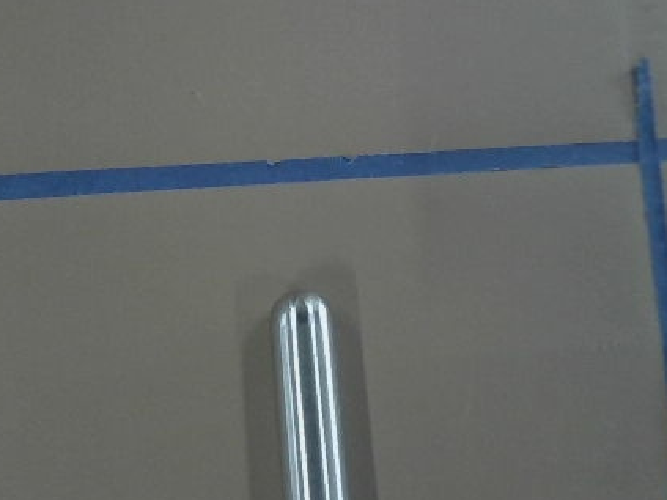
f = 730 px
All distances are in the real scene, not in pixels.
[request] The spot at pixel (527,315) to the spot at pixel (398,84), how far? Reply in plain English.
[reply] Around 111 millimetres.
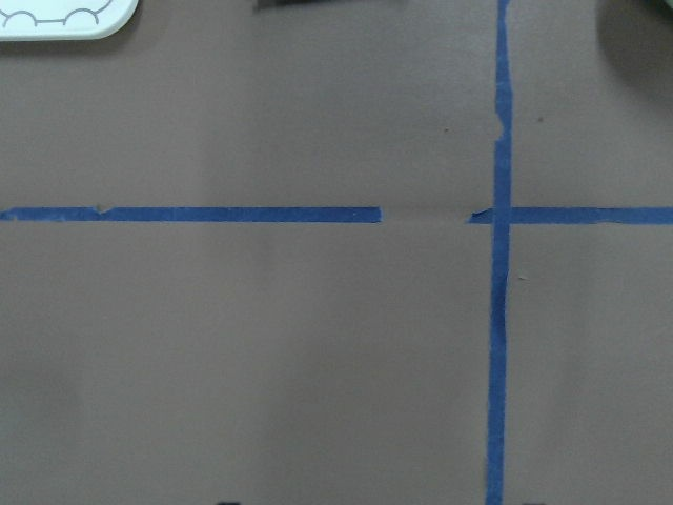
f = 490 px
[request] The spot at pixel (374,283) to the spot at pixel (475,141), how far? Reply in plain English.
[reply] Around 106 millimetres.
